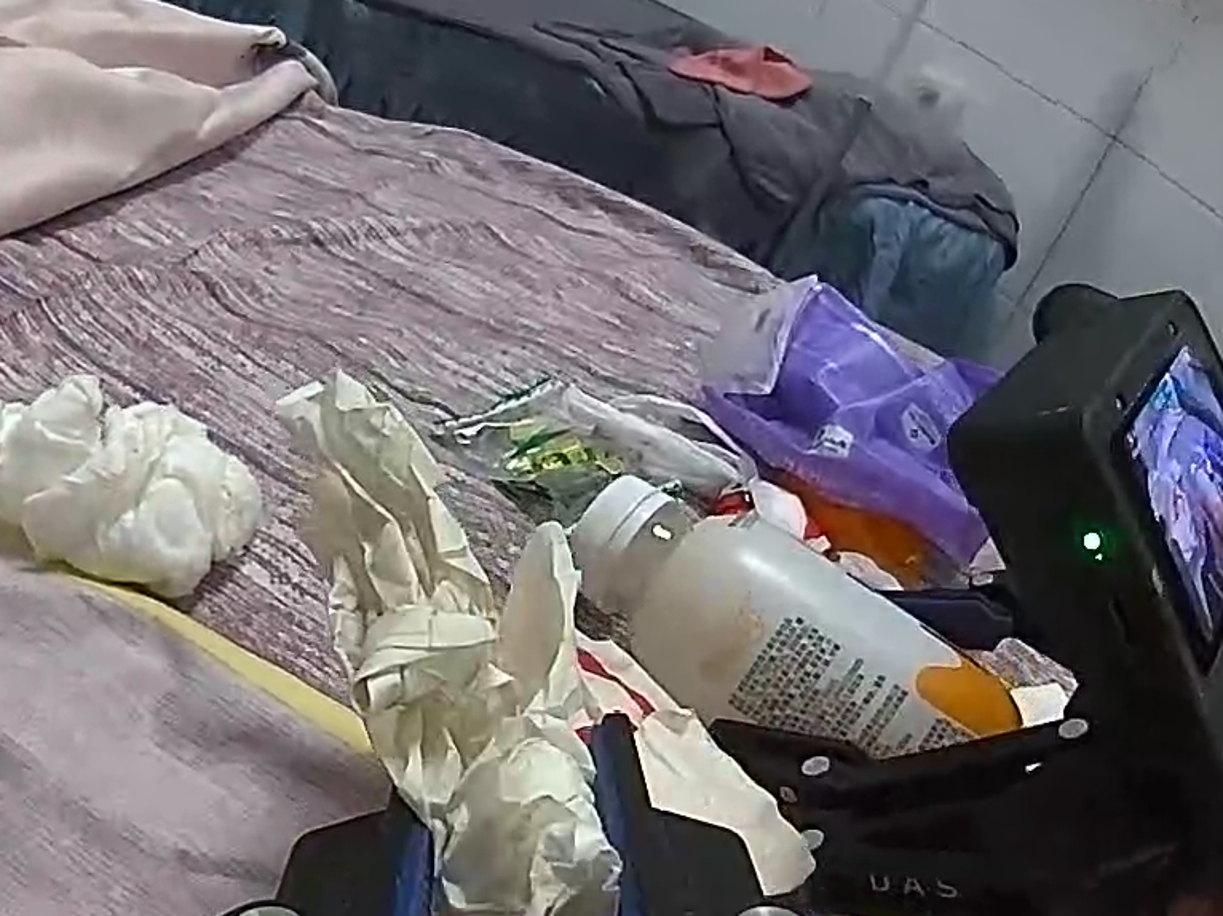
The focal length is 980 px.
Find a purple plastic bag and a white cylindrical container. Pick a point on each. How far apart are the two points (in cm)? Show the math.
Purple plastic bag: pixel (808, 383), depth ~ 37.5 cm
White cylindrical container: pixel (728, 607), depth ~ 26.7 cm
Offset in the image plane ~ 9.4 cm
Depth offset = 37.5 - 26.7 = 10.8 cm
Distance = sqrt(offset in the image plane**2 + depth offset**2) = sqrt(9.4**2 + 10.8**2) = 14.3 cm
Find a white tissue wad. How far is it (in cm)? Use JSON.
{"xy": [134, 498], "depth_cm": 24.6}
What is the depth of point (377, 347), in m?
0.40
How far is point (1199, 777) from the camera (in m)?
0.14
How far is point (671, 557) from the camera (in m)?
0.28
